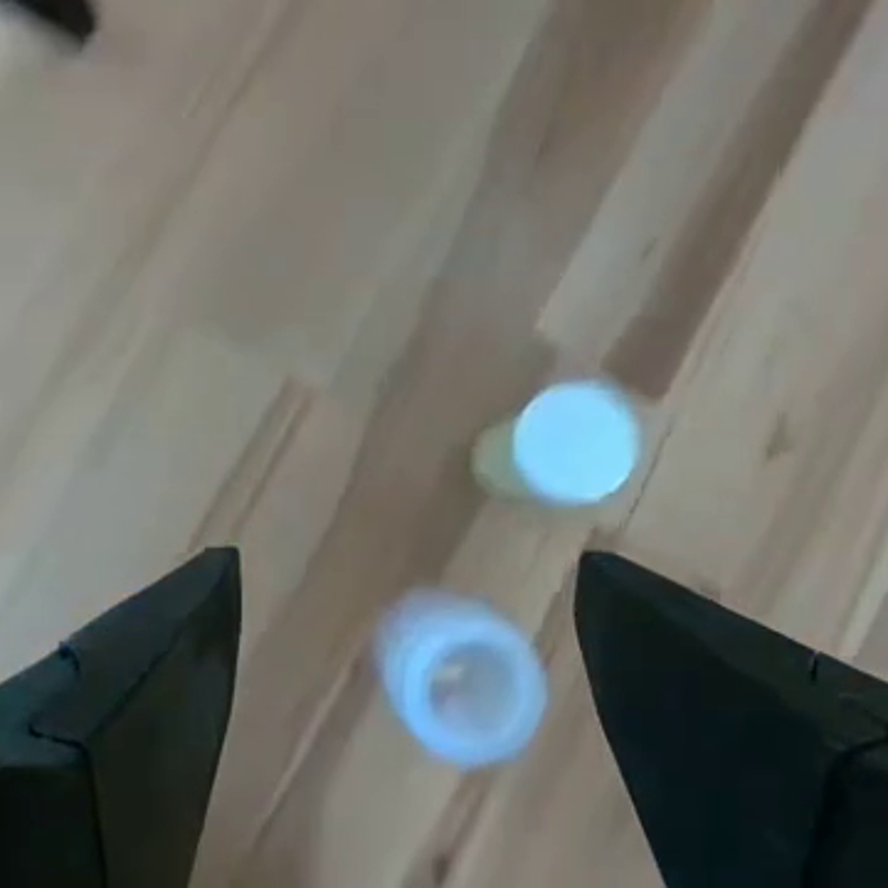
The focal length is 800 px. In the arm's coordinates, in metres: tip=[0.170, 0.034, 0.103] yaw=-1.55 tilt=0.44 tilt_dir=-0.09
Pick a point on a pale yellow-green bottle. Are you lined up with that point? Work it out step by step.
Pale yellow-green bottle: pixel (568, 450)
Going straight down, the gripper lands at: (363, 554)
Gap right in the image ≈ 0.044 m
Gap up in the image ≈ 0.026 m
Image right, in the arm's axes = (cos(yaw), sin(yaw)) = (cos(-1.55), sin(-1.55)) = (0.021, -1.000)
Image up, in the arm's axes = (-sin(yaw), cos(yaw)) = (1.000, 0.021)
Move = gap right · image right + gap up · image up = 0.044 · (0.021, -1.000) + 0.026 · (1.000, 0.021) = (0.027, -0.043) m
New position = tip + move = (0.170, 0.034) + (0.027, -0.043) = (0.197, -0.009) m
Length of the move = √(0.027² + (-0.043)²) = 0.051 m
Lined up (within 0.02 m)? 0.051 ≥ 0.02, so no
